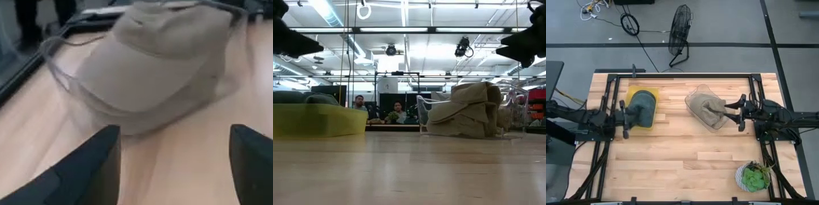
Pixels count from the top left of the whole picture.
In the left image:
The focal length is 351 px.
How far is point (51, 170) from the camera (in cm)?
7.5
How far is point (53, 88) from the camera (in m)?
0.592
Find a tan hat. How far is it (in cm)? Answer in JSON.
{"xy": [159, 57], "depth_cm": 42.6}
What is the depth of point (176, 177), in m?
0.368
